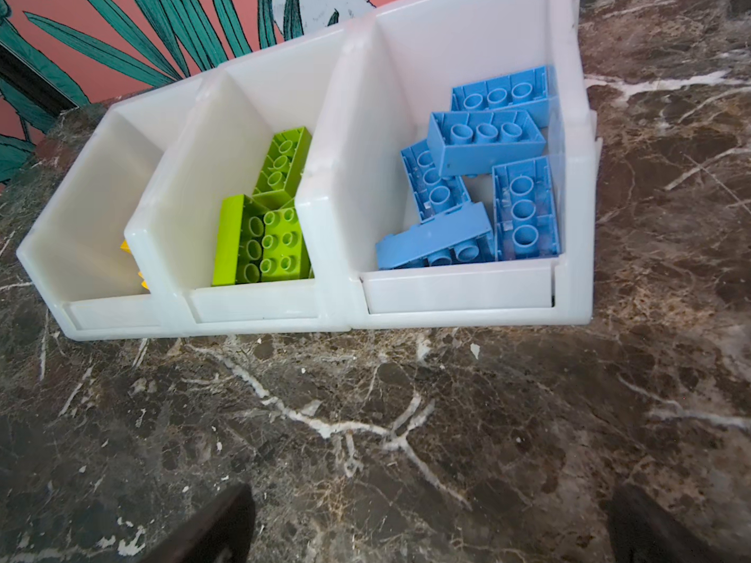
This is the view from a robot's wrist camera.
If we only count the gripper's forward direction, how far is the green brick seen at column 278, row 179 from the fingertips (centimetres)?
Depth-wise, along the approach, the green brick seen at column 278, row 179 lies in front of the fingers by 23.0 cm.
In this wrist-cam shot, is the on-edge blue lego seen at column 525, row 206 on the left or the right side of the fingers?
The side of the gripper that the on-edge blue lego seen at column 525, row 206 is on is the right.
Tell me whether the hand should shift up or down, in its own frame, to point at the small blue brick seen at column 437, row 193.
To aim directly at the small blue brick seen at column 437, row 193, the end effector must shift, in its own frame, up.
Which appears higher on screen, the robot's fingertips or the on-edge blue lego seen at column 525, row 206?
The on-edge blue lego seen at column 525, row 206 is higher in the photo.
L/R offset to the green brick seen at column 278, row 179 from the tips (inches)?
To line the gripper up with the green brick seen at column 278, row 179, it needs to move 4.5 in to the left.
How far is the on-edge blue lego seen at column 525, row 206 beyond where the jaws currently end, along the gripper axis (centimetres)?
Projected onto the approach axis, the distance from the fingertips to the on-edge blue lego seen at column 525, row 206 comes to 13.3 cm.
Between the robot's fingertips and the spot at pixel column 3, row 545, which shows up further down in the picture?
In the picture, the spot at pixel column 3, row 545 appears further down.
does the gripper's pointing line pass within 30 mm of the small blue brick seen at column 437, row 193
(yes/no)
no
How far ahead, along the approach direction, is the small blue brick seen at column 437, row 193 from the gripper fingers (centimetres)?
The remaining forward travel before the fingers are even with the small blue brick seen at column 437, row 193 is 15.8 cm.
